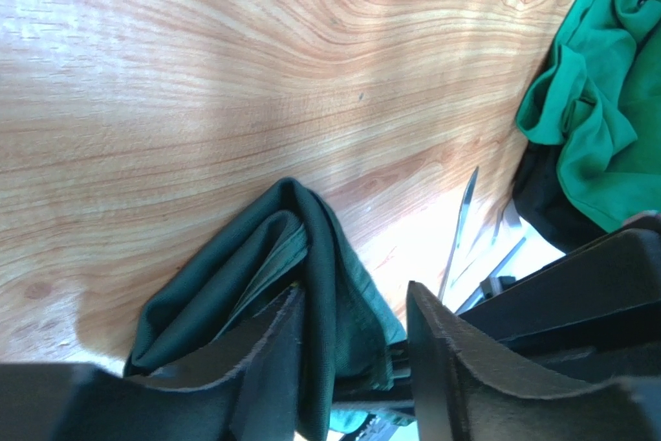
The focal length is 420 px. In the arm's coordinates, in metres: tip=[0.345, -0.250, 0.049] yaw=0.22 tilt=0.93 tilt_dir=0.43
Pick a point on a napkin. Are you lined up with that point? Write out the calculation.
Napkin: at (232, 262)
Where the gripper would land if lowered straight down: (351, 286)
Offset right in the image ≈ -0.027 m
Offset up in the image ≈ 0.016 m
Image right, in the arm's axes = (cos(yaw), sin(yaw)) = (cos(0.22), sin(0.22)) = (0.976, 0.218)
Image up, in the arm's axes = (-sin(yaw), cos(yaw)) = (-0.218, 0.976)
Move = offset right × image right + offset up × image up = -0.027 × (0.976, 0.218) + 0.016 × (-0.218, 0.976) = (-0.030, 0.010) m
New position = tip + move = (0.345, -0.250) + (-0.030, 0.010) = (0.315, -0.240) m
Distance to move = √((-0.030)² + 0.010²) = 0.032 m
Lined up (within 0.02 m)? 0.032 ≥ 0.02, so no
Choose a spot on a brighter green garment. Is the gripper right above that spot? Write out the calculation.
Brighter green garment: at (660, 107)
Where the gripper would land if lowered straight down: (351, 286)
Offset right in the image ≈ 0.436 m
Offset up in the image ≈ -0.063 m, ignoring height (the point only appears above the landing spot because of the viewpoint)
Image right, in the arm's axes = (cos(yaw), sin(yaw)) = (cos(0.22), sin(0.22)) = (0.976, 0.218)
Image up, in the arm's axes = (-sin(yaw), cos(yaw)) = (-0.218, 0.976)
Move = offset right × image right + offset up × image up = 0.436 × (0.976, 0.218) + (-0.063) × (-0.218, 0.976) = (0.439, 0.034) m
New position = tip + move = (0.345, -0.250) + (0.439, 0.034) = (0.784, -0.216) m
Distance to move = √(0.439² + 0.034²) = 0.440 m
Lined up (within 0.02 m)? 0.440 ≥ 0.02, so no
